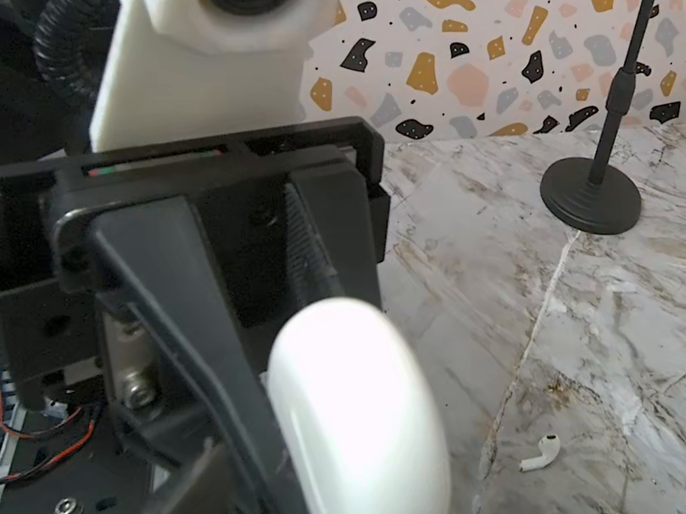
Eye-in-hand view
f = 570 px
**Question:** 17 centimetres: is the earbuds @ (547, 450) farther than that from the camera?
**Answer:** yes

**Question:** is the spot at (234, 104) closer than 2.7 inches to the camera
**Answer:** no

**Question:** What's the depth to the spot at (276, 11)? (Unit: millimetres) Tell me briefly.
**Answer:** From the viewpoint of this photo, the spot at (276, 11) is 125 millimetres away.

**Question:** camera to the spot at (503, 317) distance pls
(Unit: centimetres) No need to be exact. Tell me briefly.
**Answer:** In this image, the depth of the spot at (503, 317) is roughly 49 centimetres.

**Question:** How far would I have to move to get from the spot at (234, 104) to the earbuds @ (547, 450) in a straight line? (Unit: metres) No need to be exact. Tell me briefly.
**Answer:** The vector from the spot at (234, 104) to the earbuds @ (547, 450) has a length of 0.33 metres.

